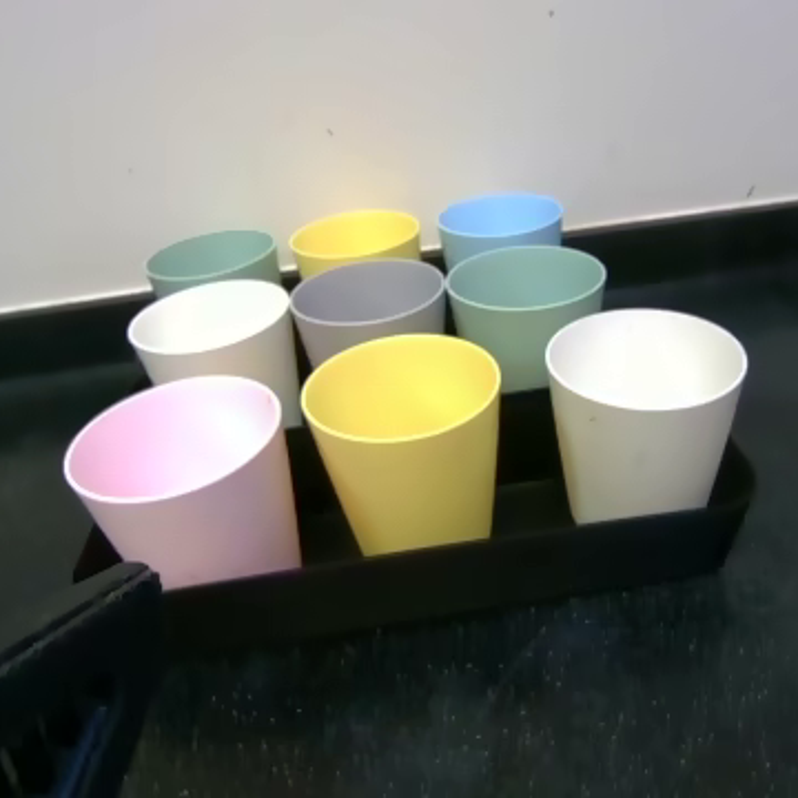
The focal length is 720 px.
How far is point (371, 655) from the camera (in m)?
0.280
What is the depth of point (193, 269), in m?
0.457
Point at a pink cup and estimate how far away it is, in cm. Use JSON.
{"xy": [176, 464], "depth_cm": 29.1}
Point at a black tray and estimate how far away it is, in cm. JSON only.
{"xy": [550, 557], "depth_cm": 27.8}
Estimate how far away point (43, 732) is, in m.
0.073
